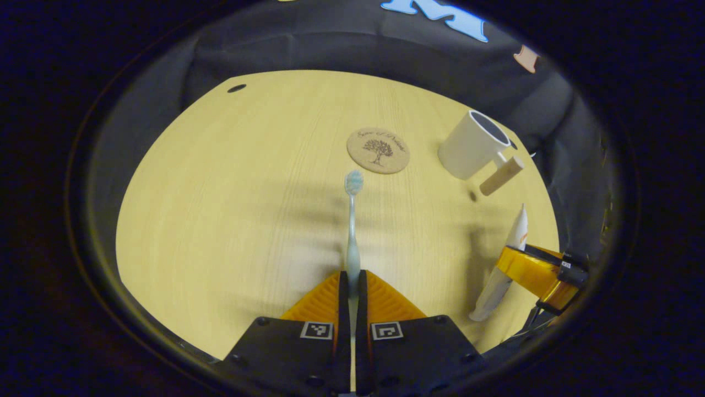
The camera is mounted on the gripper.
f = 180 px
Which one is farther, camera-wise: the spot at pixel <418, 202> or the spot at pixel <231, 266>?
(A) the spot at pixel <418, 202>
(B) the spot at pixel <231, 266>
A
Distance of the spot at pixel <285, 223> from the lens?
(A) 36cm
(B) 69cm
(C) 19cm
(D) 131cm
C
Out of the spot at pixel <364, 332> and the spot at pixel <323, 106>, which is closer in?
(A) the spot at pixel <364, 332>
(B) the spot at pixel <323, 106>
A
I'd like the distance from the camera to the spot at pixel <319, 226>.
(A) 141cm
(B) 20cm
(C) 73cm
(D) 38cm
B
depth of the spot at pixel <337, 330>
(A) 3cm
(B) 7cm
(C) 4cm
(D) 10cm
B
